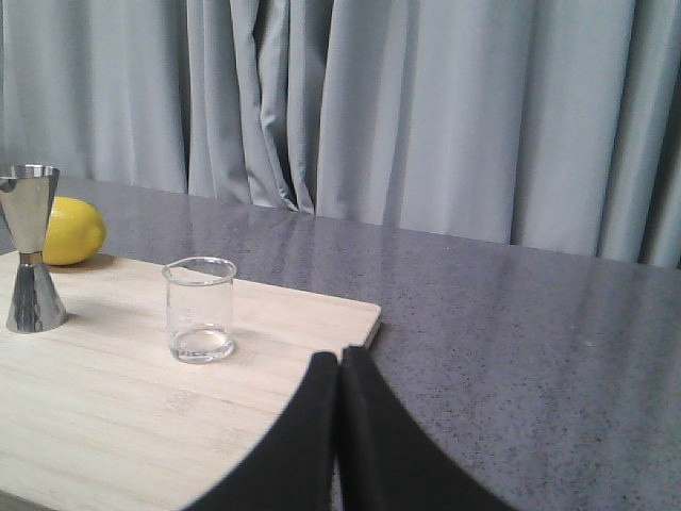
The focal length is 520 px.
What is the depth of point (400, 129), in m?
0.769
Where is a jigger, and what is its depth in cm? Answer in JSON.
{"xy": [27, 185], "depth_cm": 35.3}
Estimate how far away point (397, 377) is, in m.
0.391
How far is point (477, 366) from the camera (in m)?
0.414
